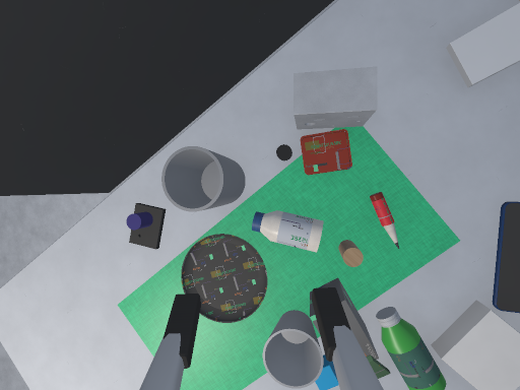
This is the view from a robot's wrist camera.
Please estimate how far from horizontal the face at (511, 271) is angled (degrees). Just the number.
0

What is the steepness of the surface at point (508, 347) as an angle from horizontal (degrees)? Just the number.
0

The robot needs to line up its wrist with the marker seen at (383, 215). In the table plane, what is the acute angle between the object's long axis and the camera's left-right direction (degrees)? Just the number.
67

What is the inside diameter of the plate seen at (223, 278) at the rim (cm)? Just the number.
14

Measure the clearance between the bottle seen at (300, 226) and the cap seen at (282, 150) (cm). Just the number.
8

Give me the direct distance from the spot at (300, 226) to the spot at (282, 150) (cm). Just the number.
12

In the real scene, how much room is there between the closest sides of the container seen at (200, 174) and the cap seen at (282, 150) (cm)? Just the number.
6

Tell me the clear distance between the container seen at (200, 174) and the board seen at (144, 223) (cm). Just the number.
7

